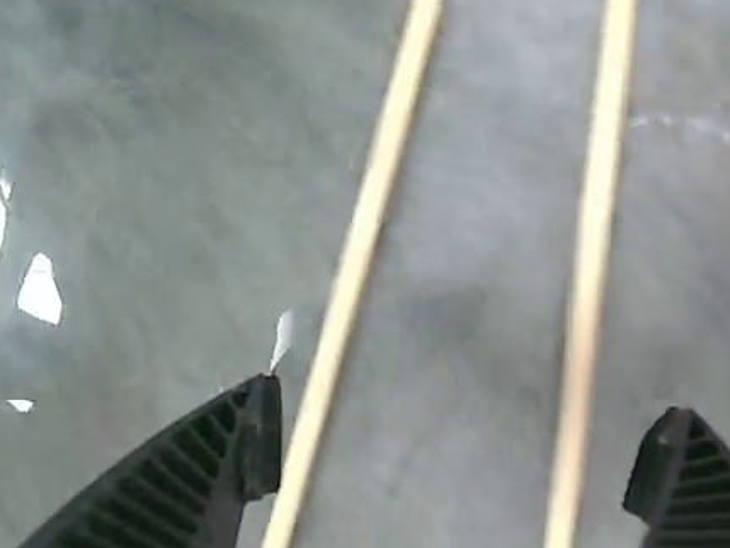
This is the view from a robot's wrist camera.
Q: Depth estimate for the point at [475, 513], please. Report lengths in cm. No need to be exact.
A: About 18 centimeters
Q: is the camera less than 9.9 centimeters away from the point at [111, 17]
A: No
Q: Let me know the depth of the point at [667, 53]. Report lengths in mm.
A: About 175 millimeters
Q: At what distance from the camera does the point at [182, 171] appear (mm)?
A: About 178 millimeters
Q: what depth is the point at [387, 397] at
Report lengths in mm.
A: About 181 millimeters
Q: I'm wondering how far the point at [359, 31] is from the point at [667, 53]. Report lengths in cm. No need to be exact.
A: About 7 centimeters
